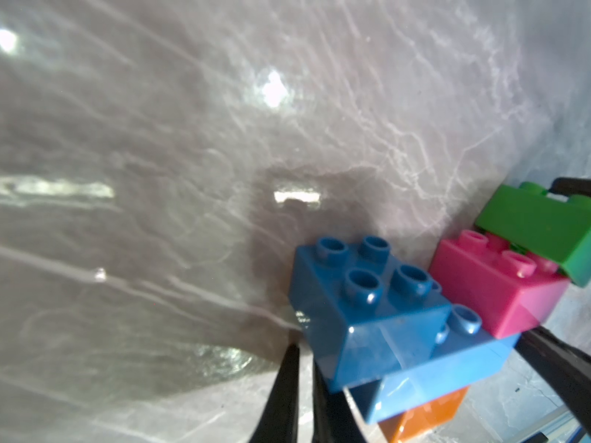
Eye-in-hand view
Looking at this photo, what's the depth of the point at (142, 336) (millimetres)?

73 mm

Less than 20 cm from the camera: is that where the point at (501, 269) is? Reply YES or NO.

YES

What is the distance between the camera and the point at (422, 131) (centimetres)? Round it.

8 cm

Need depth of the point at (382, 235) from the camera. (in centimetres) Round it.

9 cm

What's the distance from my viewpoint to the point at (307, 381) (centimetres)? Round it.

11 cm

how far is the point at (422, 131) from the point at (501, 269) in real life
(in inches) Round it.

2 in

